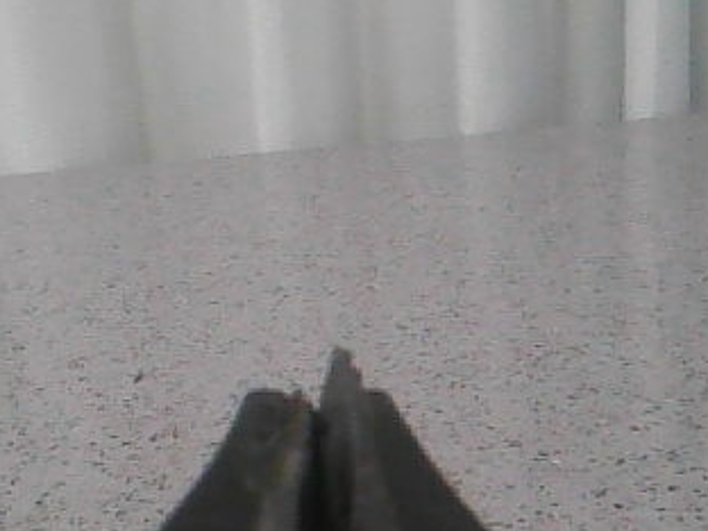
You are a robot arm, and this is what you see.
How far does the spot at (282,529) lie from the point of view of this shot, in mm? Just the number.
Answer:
85
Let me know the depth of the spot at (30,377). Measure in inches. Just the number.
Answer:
16.1
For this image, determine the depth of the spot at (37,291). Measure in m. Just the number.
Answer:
0.498
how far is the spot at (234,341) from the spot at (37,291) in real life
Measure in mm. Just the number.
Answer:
122
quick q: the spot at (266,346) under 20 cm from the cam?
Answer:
No
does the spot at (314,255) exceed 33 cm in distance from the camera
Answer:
Yes
